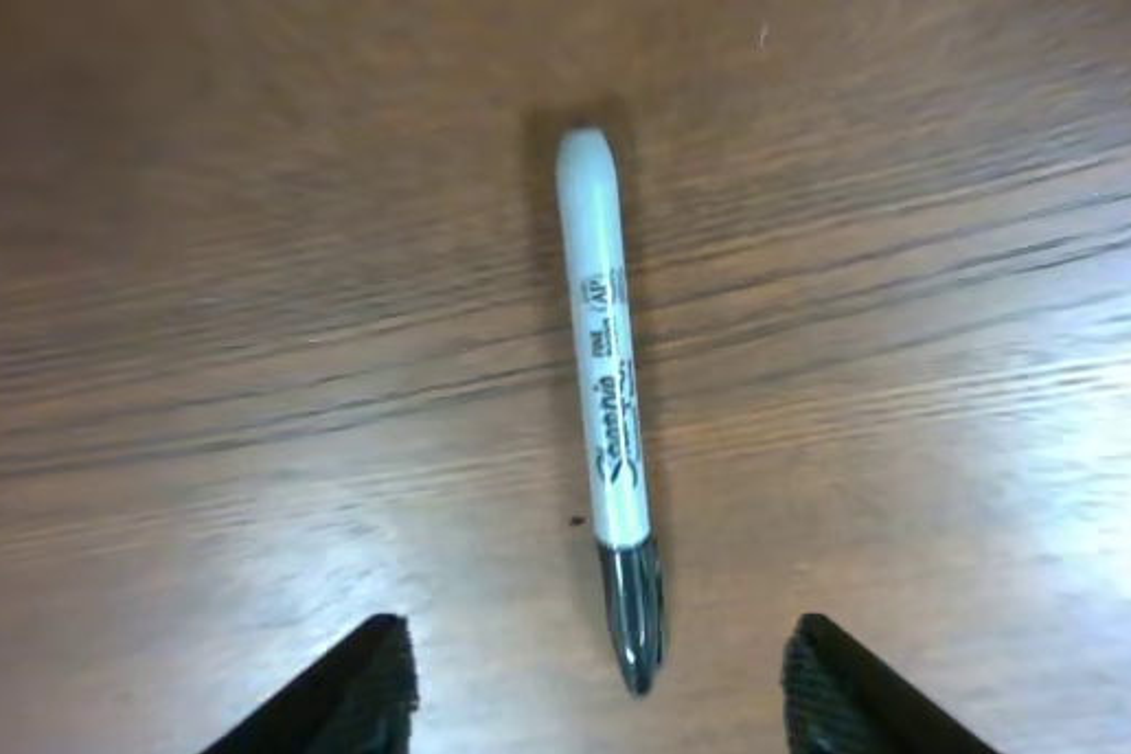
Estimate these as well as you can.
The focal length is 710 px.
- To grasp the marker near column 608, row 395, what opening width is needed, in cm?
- 1.1 cm.
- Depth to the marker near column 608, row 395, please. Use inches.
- 5.6 in.
